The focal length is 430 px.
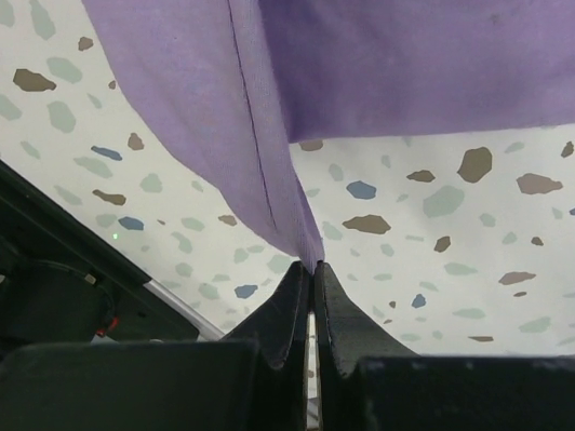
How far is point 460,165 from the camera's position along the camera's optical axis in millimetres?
203

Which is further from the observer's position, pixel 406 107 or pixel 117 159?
pixel 117 159

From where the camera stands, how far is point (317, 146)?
20.9 cm

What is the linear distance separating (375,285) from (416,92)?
0.460 feet

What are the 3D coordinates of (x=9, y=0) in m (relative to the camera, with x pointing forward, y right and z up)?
(0.183, -0.115, 0.089)

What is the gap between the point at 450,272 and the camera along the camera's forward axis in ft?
0.847

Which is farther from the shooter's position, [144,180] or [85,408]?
[144,180]

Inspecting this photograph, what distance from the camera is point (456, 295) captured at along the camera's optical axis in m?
0.272

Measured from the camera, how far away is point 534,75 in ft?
0.543

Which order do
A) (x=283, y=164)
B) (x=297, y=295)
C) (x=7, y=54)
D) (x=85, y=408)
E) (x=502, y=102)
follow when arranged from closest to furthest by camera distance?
(x=85, y=408) → (x=297, y=295) → (x=283, y=164) → (x=502, y=102) → (x=7, y=54)

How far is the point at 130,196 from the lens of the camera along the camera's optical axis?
254mm

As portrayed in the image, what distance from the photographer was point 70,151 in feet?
0.778

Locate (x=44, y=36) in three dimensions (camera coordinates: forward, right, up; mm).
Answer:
(192, -106, 79)

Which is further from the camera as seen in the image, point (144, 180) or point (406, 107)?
point (144, 180)

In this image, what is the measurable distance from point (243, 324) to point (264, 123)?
0.082m

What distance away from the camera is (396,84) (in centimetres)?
17.8

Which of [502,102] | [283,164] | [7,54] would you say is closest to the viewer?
[283,164]

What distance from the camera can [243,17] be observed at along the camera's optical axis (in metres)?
0.140

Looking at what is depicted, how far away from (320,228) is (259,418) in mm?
207

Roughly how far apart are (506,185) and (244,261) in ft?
0.534

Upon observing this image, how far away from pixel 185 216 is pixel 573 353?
0.294 metres

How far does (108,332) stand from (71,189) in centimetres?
14.3

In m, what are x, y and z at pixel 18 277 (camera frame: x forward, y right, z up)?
(0.270, -0.165, -0.038)
